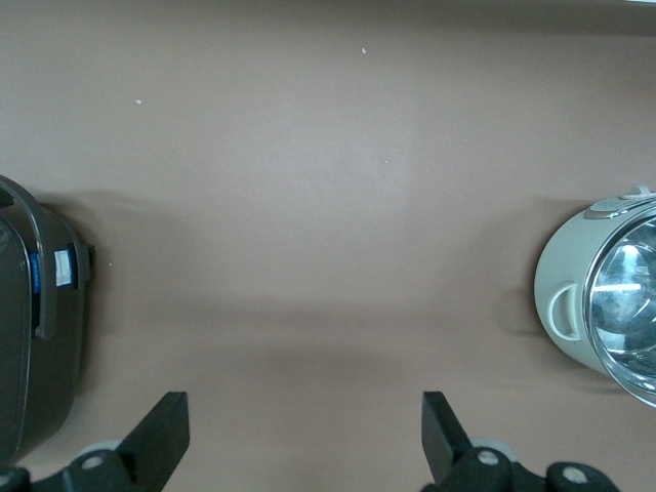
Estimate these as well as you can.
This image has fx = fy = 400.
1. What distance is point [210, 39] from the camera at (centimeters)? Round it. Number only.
57
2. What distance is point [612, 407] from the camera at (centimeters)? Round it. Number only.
61
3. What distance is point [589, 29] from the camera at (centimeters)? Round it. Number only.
57
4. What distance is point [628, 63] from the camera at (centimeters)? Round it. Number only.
58
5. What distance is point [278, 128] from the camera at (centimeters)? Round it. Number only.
58
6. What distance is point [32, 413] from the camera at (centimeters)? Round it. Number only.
47
